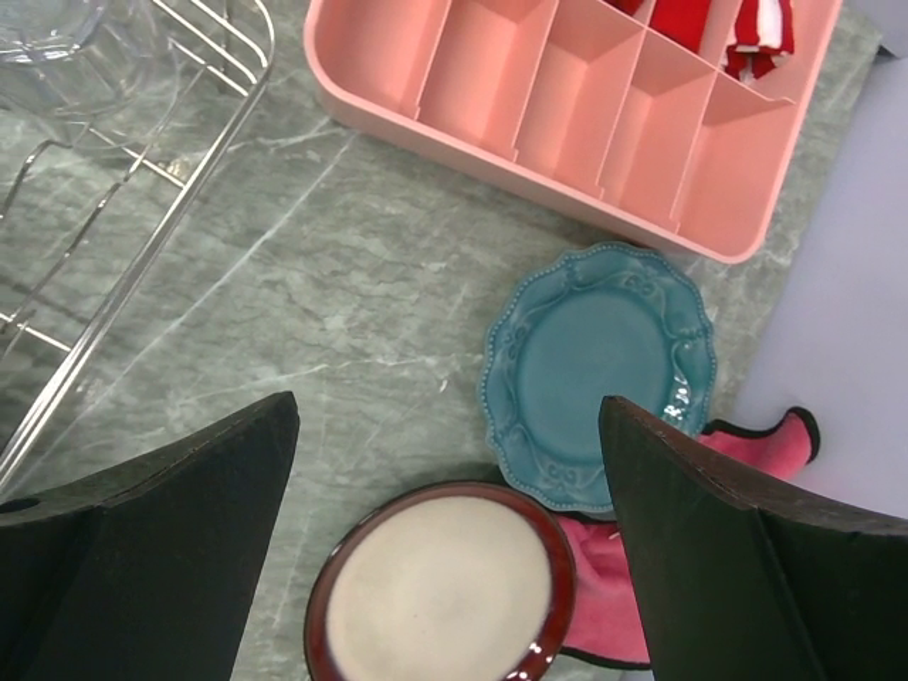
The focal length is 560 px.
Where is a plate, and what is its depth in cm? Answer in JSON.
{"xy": [606, 322], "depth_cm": 42.7}
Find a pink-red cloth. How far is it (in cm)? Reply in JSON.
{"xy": [606, 630], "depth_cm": 44.3}
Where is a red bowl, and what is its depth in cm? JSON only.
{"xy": [556, 620], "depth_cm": 43.5}
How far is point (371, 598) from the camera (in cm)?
39.3
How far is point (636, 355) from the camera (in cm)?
44.0
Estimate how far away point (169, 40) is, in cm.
31.8
